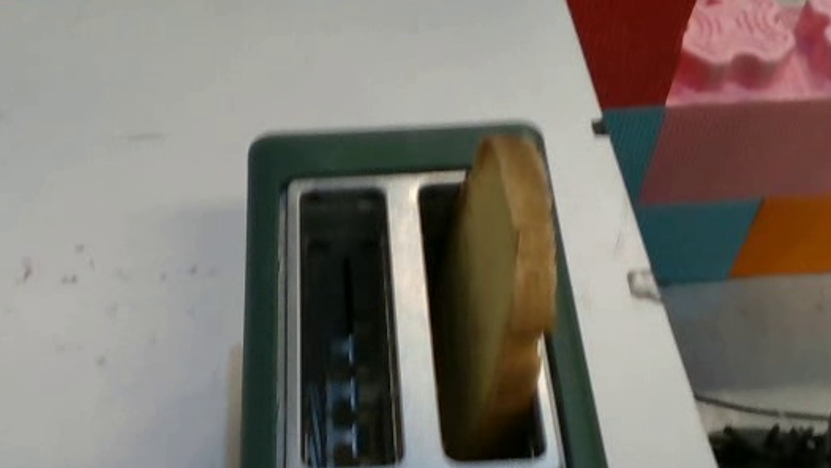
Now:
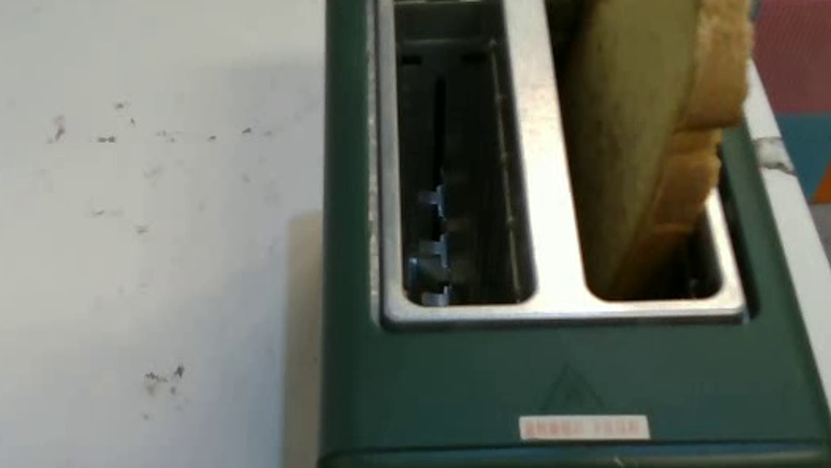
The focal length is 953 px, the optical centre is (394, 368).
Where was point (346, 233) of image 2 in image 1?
[259, 411]
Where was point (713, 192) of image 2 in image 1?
[542, 373]
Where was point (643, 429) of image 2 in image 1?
out of view
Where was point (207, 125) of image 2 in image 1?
[158, 264]
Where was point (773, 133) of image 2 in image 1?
[644, 265]
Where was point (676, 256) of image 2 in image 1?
[520, 419]
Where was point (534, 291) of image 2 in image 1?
[404, 455]
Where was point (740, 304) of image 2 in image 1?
[558, 466]
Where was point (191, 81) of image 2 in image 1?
[144, 224]
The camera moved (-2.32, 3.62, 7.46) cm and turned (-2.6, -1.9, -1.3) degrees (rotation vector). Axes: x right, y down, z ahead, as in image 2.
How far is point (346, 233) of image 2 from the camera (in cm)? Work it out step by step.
In image 1: (259, 411)
Lens distortion: small
Corrected for the turn = (259, 411) rotated by (2.6, 1.9, 1.3) degrees = (291, 365)
Parallax in y = 365 - 233 = 132 px
Pixels from centre = 365 - 368 = -3 px
Depth = (focal length * move down - pixels from centre * move ahead) / parallax = (953 * 3.62 - (-3) * 7.46) / 132 = (3449.86 - (-22.38)) / 132 = 3472.24 / 132 = 26.3 cm
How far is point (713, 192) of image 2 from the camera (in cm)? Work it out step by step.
In image 1: (542, 373)
Lens distortion: small
Corrected for the turn = (542, 373) rotated by (2.6, 1.9, 1.3) degrees = (575, 333)
Parallax in y = 333 - 192 = 141 px
Pixels from centre = 333 - 368 = -35 px
Depth = (focal length * move down - pixels from centre * move ahead) / parallax = (953 * 3.62 - (-35) * 7.46) / 141 = (3449.86 - (-261.1)) / 141 = 3710.96 / 141 = 26.3 cm
